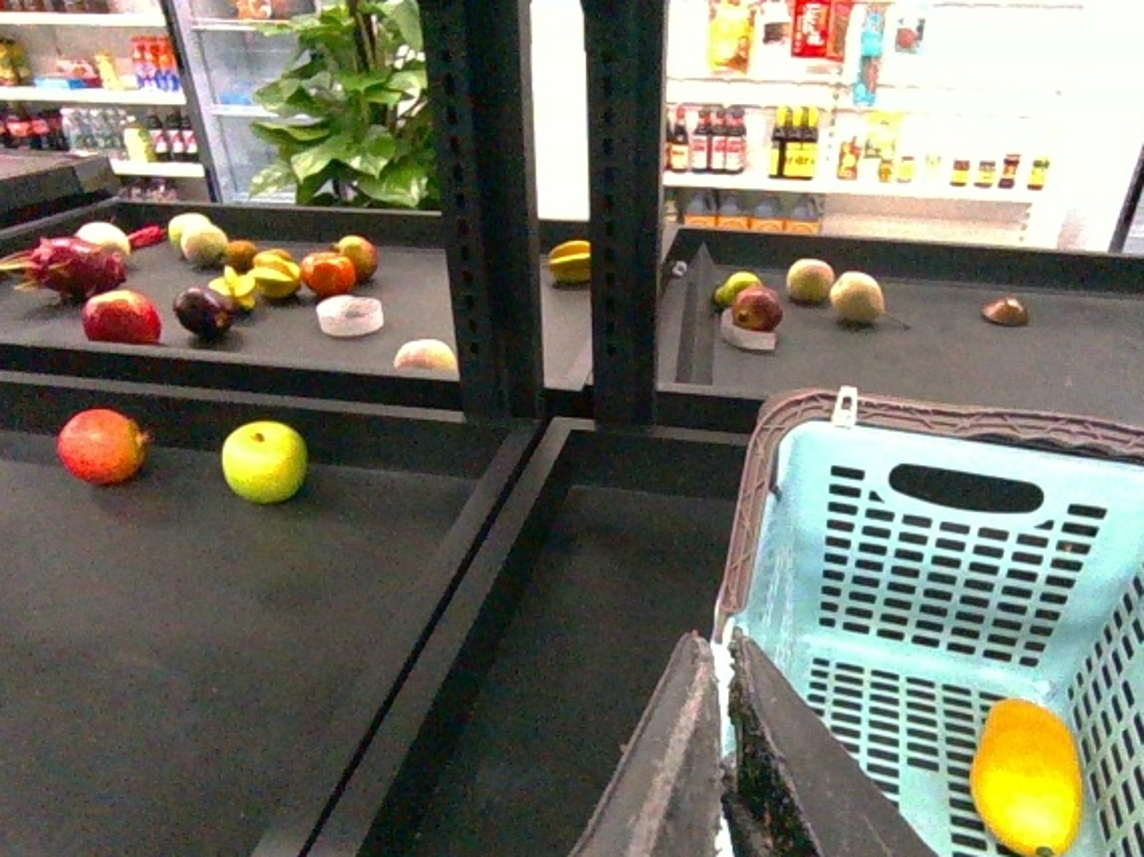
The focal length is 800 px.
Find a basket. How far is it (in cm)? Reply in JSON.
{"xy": [962, 581], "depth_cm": 59.8}
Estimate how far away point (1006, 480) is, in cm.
56.5
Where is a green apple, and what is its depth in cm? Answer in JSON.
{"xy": [261, 462], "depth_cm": 81.6}
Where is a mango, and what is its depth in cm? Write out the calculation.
Position in the image: (1026, 777)
Endpoints: (970, 779), (1082, 779)
Size in the image = 1082 - 970 = 112 px
True size ≈ 6.6 cm
Distance from the camera = focal length * true size / size in the image = 800 * 6.6 / 112 = 47.1 cm
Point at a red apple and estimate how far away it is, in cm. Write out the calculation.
Position in the image: (99, 444)
Endpoints: (103, 408), (103, 484)
Size in the image = 484 - 408 = 76 px
True size ≈ 8.3 cm
Distance from the camera = focal length * true size / size in the image = 800 * 8.3 / 76 = 87.4 cm
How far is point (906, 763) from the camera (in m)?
0.55
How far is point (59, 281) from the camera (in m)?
1.32
